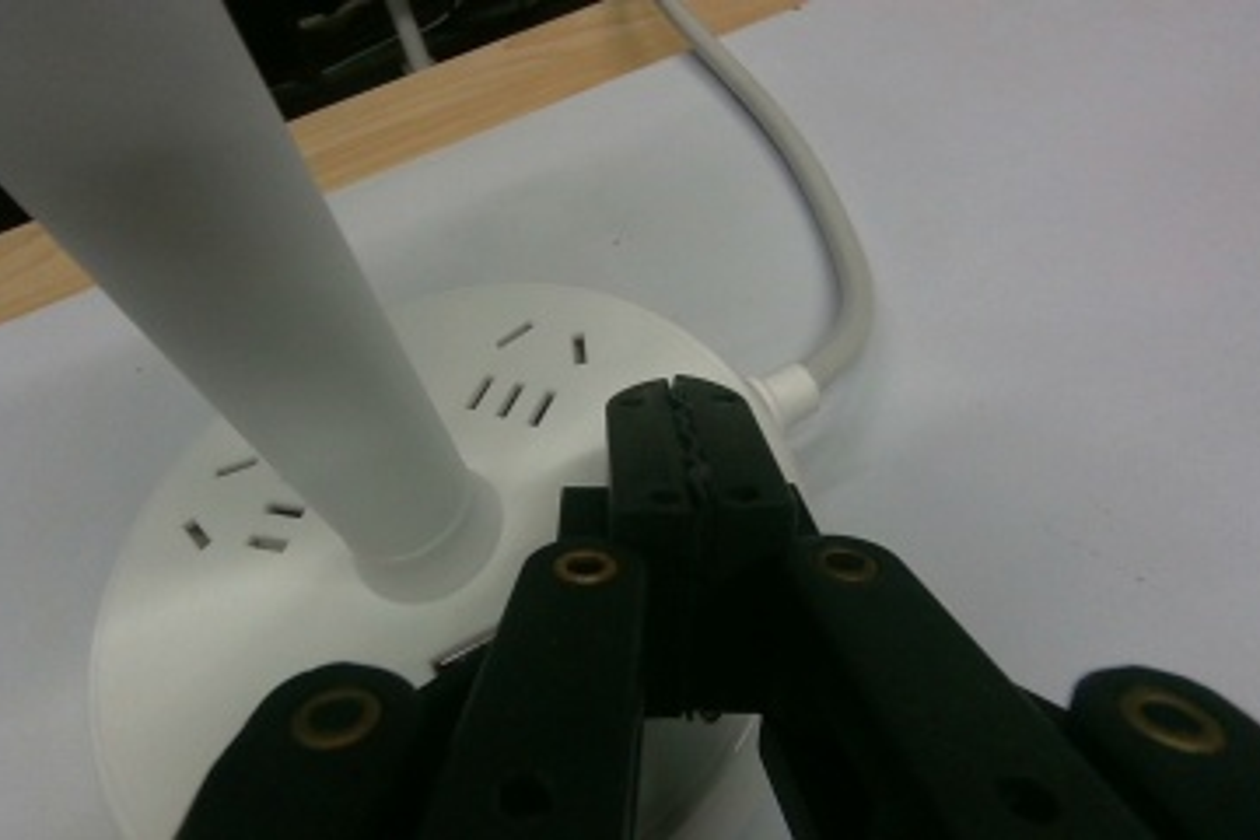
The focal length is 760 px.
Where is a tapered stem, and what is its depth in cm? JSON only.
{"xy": [208, 225], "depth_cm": 6.6}
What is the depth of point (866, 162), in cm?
20.3
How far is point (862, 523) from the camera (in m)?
0.142
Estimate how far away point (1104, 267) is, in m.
0.167
